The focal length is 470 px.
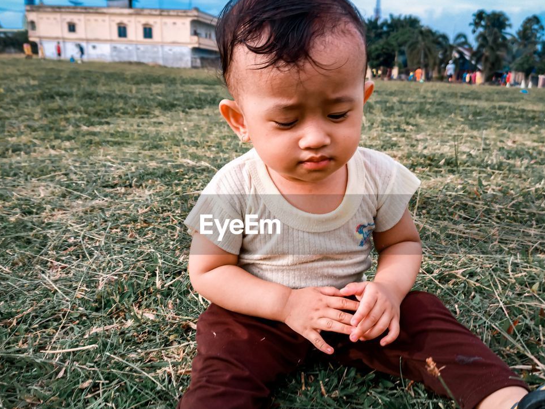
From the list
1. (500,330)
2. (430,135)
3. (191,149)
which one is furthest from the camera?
(430,135)

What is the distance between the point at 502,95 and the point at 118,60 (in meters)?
44.9

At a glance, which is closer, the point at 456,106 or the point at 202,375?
the point at 202,375

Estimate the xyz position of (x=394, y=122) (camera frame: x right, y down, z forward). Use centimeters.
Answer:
(182, -121, 693)

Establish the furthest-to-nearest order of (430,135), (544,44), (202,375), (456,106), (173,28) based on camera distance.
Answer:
(544,44) > (173,28) > (456,106) > (430,135) > (202,375)

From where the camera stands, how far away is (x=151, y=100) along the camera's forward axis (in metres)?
8.97

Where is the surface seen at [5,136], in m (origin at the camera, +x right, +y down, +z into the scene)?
(-2.79, -0.71, 5.03)

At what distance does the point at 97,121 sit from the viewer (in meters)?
6.29

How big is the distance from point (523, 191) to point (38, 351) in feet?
9.70

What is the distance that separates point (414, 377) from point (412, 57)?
5225 cm

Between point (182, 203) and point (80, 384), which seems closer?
point (80, 384)

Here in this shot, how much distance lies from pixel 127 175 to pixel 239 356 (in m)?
2.44

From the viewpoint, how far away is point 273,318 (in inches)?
54.7

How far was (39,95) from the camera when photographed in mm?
8582

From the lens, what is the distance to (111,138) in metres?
5.09

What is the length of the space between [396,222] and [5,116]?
6124mm

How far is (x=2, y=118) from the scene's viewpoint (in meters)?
6.14

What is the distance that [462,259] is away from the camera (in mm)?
2179

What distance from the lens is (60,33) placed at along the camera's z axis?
52303 mm

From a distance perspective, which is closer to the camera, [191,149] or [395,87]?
[191,149]

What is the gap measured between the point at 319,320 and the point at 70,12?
194 ft

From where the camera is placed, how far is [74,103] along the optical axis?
7.77 m

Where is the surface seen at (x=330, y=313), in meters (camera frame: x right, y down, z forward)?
(0.16, 0.31, 1.30)
